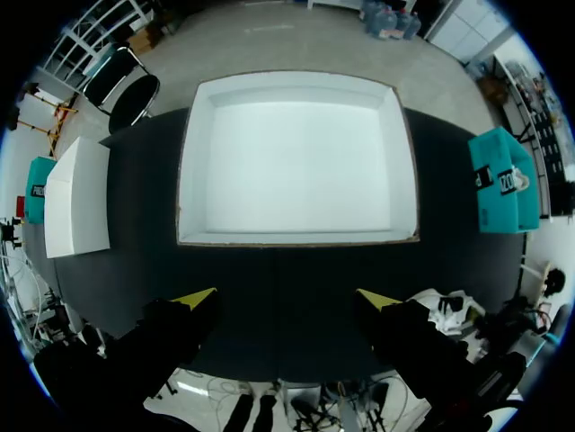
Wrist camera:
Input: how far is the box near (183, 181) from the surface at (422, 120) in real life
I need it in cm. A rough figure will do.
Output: Somewhere around 56 centimetres.
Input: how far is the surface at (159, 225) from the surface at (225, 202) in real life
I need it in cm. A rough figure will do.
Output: Somewhere around 17 centimetres.
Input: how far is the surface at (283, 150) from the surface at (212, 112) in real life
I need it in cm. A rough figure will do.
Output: Somewhere around 19 centimetres.
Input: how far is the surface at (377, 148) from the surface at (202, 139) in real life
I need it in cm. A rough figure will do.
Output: Somewhere around 36 centimetres.
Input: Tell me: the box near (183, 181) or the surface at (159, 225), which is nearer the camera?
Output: Going with the box near (183, 181).
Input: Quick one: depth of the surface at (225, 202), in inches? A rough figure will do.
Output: The camera is 14 inches from the surface at (225, 202).
